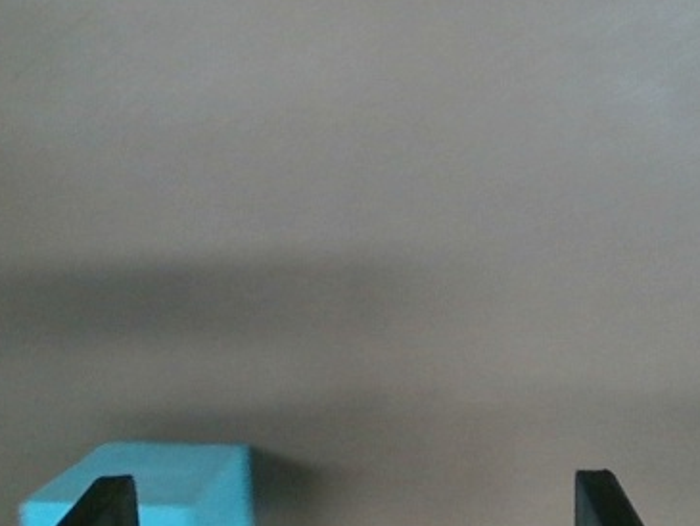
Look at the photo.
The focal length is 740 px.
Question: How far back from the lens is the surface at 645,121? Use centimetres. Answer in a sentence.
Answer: I'd estimate 26.6 cm.

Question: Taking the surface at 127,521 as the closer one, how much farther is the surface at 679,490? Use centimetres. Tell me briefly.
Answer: By about 13.0 cm.

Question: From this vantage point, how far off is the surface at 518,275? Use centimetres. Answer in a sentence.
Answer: I'd say 28.3 cm.

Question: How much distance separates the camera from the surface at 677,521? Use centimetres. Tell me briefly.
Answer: Roughly 28.3 cm from the viewpoint.

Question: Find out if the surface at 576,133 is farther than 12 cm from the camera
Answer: Yes

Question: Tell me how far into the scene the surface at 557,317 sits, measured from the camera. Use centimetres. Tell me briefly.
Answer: 28.2 cm, roughly.

